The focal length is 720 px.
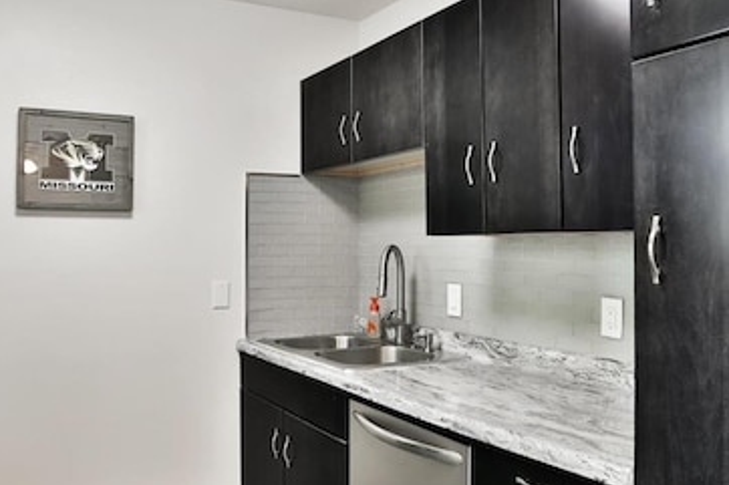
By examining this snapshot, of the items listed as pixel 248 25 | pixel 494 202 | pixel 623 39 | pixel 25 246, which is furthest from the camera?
pixel 248 25

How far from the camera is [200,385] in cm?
325

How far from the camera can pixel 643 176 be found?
1.32 meters

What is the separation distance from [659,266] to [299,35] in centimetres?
263

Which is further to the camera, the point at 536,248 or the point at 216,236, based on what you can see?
the point at 216,236

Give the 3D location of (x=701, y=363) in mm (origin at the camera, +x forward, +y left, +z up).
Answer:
(1220, -570, -205)

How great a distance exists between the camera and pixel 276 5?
11.3 ft

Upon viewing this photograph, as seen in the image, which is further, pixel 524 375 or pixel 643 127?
pixel 524 375

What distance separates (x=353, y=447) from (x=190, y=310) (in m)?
1.19

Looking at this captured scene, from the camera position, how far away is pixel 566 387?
223cm

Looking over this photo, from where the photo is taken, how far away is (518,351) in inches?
104

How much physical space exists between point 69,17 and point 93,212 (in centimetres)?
82

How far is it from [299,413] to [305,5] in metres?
1.92

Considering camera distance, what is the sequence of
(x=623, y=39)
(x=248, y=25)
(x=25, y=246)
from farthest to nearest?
(x=248, y=25) > (x=25, y=246) > (x=623, y=39)

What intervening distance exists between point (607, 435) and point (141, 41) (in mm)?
2536

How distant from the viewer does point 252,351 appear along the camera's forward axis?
317 cm

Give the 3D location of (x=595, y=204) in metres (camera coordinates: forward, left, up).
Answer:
(1.91, -0.61, 0.10)

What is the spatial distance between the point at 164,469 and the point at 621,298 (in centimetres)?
210

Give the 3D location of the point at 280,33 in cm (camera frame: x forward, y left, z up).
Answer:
(349, 41, 101)

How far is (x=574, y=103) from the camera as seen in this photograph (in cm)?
196

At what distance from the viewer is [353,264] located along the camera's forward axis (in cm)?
363

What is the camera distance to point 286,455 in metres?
2.86

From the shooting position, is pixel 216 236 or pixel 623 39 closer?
pixel 623 39
